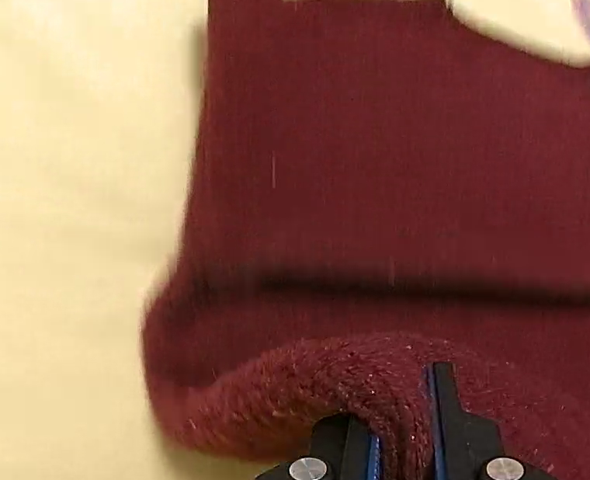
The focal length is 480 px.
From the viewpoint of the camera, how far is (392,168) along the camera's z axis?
24.1 centimetres

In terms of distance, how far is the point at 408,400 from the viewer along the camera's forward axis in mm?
89

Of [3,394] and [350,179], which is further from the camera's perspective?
[350,179]

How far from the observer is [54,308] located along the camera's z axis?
0.648ft

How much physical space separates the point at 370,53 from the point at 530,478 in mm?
246

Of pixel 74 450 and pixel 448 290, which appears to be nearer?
pixel 74 450

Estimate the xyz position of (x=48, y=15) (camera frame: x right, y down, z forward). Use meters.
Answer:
(-0.163, -0.138, 0.251)

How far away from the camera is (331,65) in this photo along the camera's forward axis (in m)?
0.252

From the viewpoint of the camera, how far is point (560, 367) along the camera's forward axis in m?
0.225

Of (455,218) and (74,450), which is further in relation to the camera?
(455,218)

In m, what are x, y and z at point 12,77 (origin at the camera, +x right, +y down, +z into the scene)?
(-0.169, -0.092, 0.232)

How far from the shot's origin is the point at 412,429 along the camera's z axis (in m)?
0.085

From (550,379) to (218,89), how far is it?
0.751 feet

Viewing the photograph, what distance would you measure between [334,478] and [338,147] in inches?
7.27

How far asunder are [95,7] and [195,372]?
8.94 inches

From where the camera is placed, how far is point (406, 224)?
0.231 m

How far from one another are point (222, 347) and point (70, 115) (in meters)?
0.147

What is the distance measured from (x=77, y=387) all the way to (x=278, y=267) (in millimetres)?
106

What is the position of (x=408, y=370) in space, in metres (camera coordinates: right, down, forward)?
(0.024, 0.028, 0.097)

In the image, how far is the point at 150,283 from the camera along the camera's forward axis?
21.2 centimetres

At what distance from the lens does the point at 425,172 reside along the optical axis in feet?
0.802
